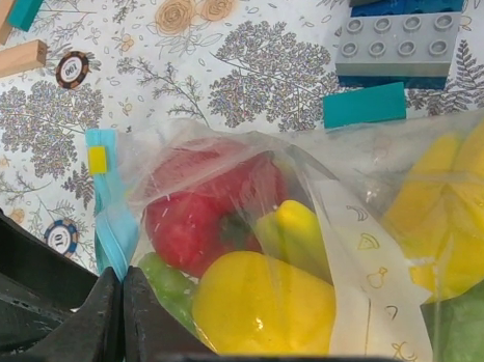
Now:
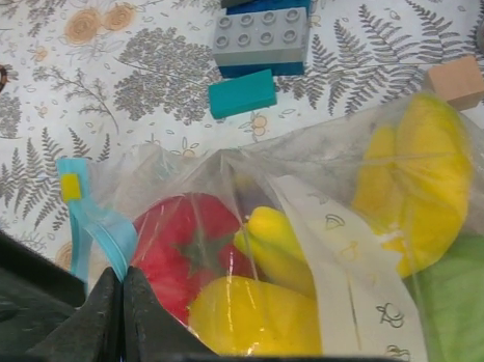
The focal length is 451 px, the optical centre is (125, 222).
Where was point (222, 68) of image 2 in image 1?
[343, 77]
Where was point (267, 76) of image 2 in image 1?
[398, 89]
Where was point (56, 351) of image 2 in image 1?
on the gripper
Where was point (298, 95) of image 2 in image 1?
[434, 114]
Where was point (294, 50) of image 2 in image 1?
[441, 64]
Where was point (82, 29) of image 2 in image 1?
[174, 17]
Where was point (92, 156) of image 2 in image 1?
hidden
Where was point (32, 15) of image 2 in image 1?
out of view
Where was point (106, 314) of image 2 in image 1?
on the gripper
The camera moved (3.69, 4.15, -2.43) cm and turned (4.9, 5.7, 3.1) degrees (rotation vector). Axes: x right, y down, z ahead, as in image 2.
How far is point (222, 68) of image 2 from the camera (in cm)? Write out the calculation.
Match in image 1: (343, 77)
Lens distortion: small
With the camera's turn undone = (343, 77) rotated by (-4.9, -5.7, -3.1) degrees = (279, 114)
Parallax in x = 279 - 222 = 57 px
Pixels from centre = 279 - 125 = 154 px
Depth = (focal length * move right - pixels from centre * move ahead) / parallax = (451 * 3.69 - 154 * (-2.43)) / 57 = (1664.19 - (-374.22)) / 57 = 2038.41 / 57 = 35.8 cm
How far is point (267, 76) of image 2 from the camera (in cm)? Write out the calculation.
Match in image 1: (398, 89)
Lens distortion: small
With the camera's turn undone = (398, 89) rotated by (-4.9, -5.7, -3.1) degrees = (329, 123)
Parallax in x = 329 - 267 = 62 px
Pixels from centre = 329 - 125 = 204 px
Depth = (focal length * move right - pixels from centre * move ahead) / parallax = (451 * 3.69 - 204 * (-2.43)) / 62 = (1664.19 - (-495.72)) / 62 = 2159.91 / 62 = 34.8 cm
